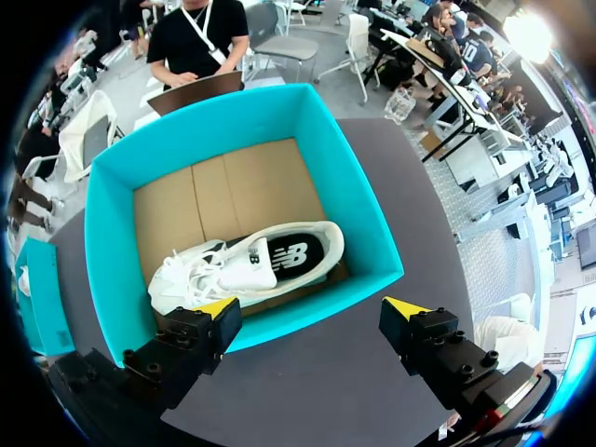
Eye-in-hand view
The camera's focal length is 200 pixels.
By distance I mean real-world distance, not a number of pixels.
straight-line distance the spot at pixel (373, 295) to the spot at pixel (399, 155) - 34 centimeters
measured depth of the spot at pixel (373, 86) - 170 centimeters
measured depth of the spot at pixel (341, 170) - 25 centimeters
the spot at pixel (204, 181) to the spot at pixel (341, 170) dist - 24 centimeters
the spot at pixel (399, 155)/the spot at pixel (204, 181) closer to camera - the spot at pixel (204, 181)
depth reading for the spot at pixel (276, 116) - 29 centimeters
camera range to the spot at pixel (185, 174) - 30 centimeters
the spot at pixel (373, 295) camera range - 33 centimeters
